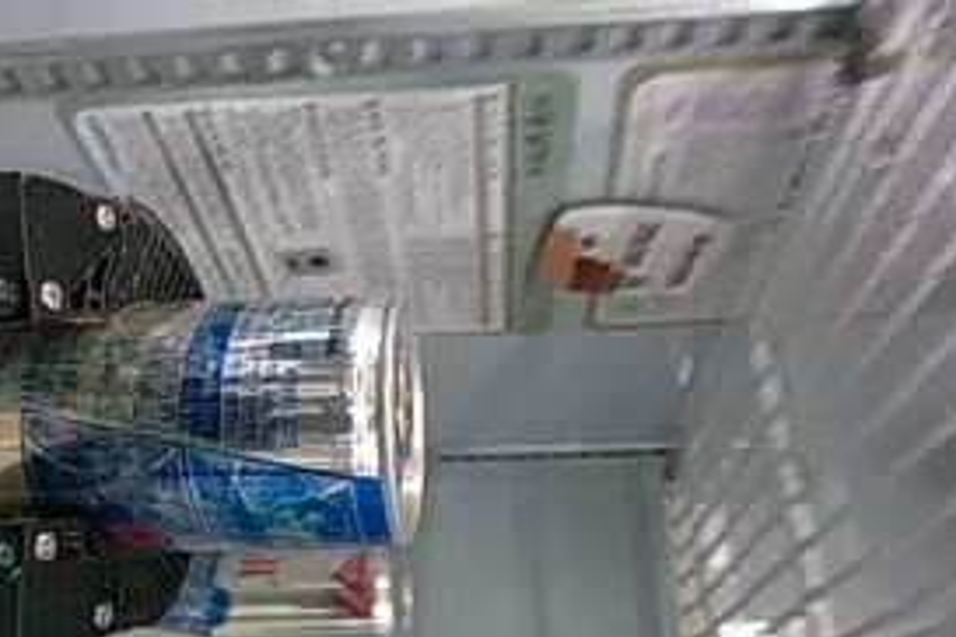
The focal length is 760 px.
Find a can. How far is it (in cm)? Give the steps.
Pixel: (218, 421)
Edge pixels: (111, 319), (115, 522)
Size in the image = sqrt((115 - 111)^2 + (522 - 319)^2) = 203 px
Real size ≈ 4.1 cm
Depth = focal length * real size / size in the image = 760 * 4.1 / 203 = 15.3 cm
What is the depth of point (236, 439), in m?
0.148
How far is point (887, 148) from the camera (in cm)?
20.8
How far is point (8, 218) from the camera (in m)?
0.127
